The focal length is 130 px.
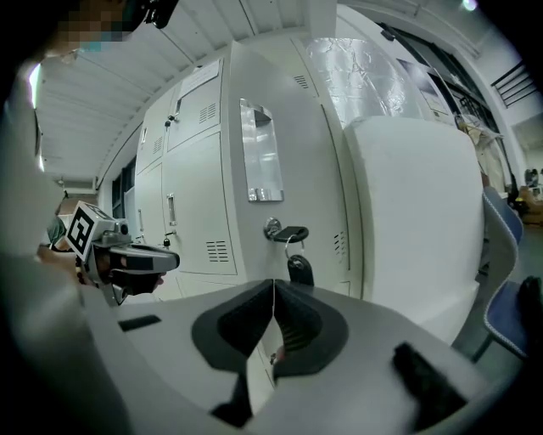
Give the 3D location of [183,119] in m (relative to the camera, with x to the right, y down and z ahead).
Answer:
(-0.342, -0.373, 0.365)

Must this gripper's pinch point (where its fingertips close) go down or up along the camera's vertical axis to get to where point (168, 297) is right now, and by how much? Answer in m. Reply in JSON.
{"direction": "down", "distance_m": 0.313}

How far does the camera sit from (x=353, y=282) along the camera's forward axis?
0.866 ft

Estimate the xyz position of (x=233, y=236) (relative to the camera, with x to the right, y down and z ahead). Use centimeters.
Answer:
(-10.2, 5.3, 32.7)

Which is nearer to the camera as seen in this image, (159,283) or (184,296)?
(159,283)

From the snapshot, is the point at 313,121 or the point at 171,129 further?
the point at 171,129

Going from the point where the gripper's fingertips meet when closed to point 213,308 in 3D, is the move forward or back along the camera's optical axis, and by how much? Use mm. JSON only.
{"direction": "back", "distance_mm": 51}

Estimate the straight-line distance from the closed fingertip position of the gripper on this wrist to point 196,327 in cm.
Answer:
7.2

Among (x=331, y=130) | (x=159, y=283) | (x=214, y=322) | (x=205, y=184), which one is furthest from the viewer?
(x=205, y=184)

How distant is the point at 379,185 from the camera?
0.207m

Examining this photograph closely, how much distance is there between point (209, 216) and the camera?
34.1 cm

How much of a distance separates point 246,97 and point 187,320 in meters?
0.488

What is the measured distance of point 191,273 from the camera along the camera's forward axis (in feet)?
1.225

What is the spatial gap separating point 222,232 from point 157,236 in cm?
34.2

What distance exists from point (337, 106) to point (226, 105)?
1.070 ft

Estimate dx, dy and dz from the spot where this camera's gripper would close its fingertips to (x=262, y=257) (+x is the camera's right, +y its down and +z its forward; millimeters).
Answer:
(-19, 53, 213)

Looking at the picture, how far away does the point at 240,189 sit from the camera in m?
0.317

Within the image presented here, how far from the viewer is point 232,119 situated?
31.5 centimetres

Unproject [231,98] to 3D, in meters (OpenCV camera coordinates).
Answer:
(-0.133, -0.375, 0.315)

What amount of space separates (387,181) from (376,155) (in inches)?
2.25

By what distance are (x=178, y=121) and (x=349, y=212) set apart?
66.8 cm

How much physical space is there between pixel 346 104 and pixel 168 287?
35.78 inches

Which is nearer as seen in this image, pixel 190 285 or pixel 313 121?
pixel 313 121

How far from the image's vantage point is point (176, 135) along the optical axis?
0.373 metres

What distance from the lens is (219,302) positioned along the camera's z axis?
62 mm

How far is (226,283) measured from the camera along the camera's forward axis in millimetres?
343

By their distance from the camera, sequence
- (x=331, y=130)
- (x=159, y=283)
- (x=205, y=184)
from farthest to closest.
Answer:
(x=205, y=184) → (x=331, y=130) → (x=159, y=283)
